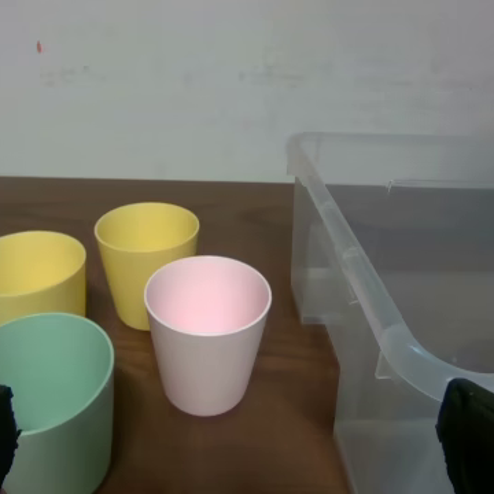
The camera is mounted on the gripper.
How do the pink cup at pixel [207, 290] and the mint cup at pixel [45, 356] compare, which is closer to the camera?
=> the mint cup
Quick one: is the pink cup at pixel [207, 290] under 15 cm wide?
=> yes
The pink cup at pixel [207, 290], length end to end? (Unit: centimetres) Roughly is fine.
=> about 10 cm
